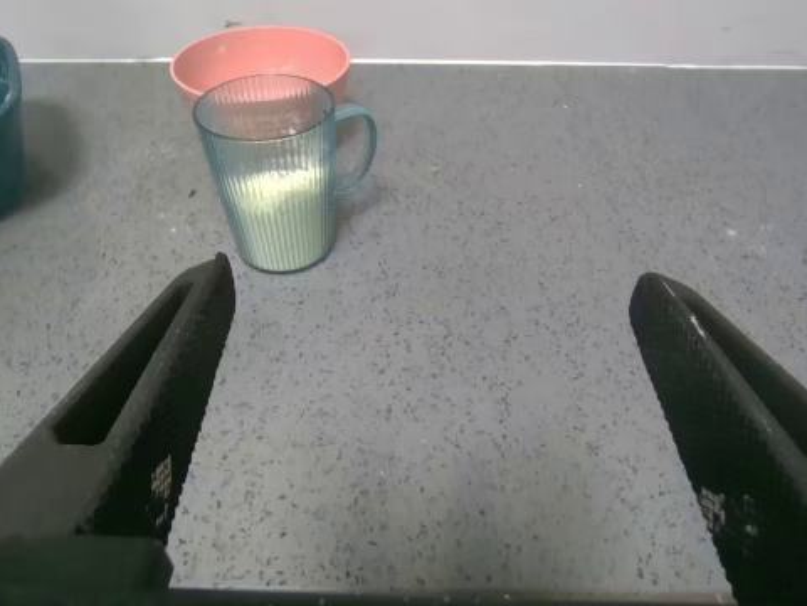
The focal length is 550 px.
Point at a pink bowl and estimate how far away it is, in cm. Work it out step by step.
Position in the image: (246, 51)
Endpoints: (170, 67), (348, 65)
Size in the image = √((348 − 170)² + (67 − 65)²) = 178 px
Actual size ≈ 14.8 cm
Distance = focal length × actual size / size in the image = 550 × 14.8 / 178 = 45.7 cm
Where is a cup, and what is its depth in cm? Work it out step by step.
Position in the image: (268, 116)
Endpoints: (269, 75), (328, 252)
Size in the image = √((328 − 269)² + (252 − 75)²) = 187 px
Actual size ≈ 12.4 cm
Distance = focal length × actual size / size in the image = 550 × 12.4 / 187 = 36.5 cm
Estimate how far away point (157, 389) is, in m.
0.08
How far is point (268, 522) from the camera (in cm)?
26.7
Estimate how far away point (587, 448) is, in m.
0.29
